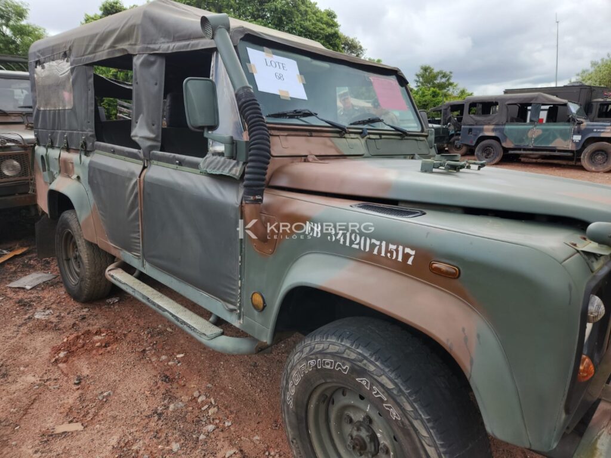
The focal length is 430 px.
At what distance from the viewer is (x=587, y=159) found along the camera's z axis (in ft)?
40.7

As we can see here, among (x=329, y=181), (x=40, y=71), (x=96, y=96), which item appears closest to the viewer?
(x=329, y=181)

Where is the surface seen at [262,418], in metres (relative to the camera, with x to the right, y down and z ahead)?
(-0.26, 1.14, 2.55)

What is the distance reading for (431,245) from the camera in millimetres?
1447

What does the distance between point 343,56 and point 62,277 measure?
325 cm

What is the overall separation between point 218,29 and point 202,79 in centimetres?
25

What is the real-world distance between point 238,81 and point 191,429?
6.28 ft

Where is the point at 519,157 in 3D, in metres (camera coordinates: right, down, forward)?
(7.72, -2.60, 15.35)

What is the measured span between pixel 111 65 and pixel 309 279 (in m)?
2.79

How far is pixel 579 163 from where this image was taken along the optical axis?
1401 centimetres

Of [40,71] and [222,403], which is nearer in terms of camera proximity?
[222,403]

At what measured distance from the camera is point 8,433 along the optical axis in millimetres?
2363

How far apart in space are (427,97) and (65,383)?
23362 millimetres

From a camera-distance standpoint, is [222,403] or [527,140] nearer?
[222,403]

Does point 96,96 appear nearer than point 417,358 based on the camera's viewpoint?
No

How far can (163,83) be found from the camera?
8.69 feet

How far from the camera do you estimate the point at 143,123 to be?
276 centimetres

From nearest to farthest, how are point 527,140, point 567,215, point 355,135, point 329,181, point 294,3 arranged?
point 567,215 → point 329,181 → point 355,135 → point 527,140 → point 294,3

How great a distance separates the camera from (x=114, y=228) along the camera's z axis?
311 cm

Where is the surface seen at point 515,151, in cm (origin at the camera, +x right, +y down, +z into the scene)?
(686, -255, 1390)

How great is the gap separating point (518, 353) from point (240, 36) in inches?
76.8

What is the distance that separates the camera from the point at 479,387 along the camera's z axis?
1328 millimetres

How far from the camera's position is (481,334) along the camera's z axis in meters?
1.33
